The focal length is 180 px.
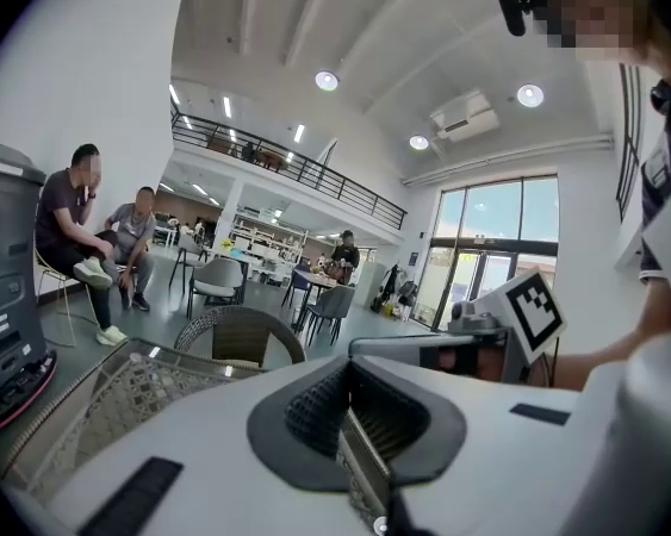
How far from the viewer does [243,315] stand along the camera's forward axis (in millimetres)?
811

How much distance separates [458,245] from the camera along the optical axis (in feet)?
14.200

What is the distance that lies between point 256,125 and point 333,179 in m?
3.638

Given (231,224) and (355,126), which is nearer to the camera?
(231,224)

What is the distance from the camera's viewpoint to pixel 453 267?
437.8cm

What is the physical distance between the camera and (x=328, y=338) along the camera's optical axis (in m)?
2.433

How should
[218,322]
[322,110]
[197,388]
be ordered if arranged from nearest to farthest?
[197,388], [218,322], [322,110]

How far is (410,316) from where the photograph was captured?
509.1cm

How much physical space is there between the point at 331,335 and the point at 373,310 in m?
2.809

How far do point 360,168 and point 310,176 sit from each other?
167.3cm

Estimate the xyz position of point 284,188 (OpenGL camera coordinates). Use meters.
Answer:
(-1.316, 2.025, -4.307)

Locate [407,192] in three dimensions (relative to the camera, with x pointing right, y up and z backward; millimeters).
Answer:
(2624, 2816, -6074)

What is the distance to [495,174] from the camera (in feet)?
10.917

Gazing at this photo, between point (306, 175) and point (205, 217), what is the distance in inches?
191.88

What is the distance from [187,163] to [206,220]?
12.124ft

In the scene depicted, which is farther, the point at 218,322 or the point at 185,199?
the point at 185,199

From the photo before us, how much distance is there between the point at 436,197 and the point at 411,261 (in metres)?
2.248

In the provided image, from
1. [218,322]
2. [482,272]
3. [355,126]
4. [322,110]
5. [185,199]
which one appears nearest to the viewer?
[218,322]

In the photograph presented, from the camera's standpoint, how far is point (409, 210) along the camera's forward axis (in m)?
5.953

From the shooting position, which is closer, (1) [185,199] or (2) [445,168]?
(2) [445,168]

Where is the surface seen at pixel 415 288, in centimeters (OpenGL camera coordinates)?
(226.5, -59.4, -480.7)

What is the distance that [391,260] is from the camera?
6075 millimetres

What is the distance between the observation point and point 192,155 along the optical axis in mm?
3261
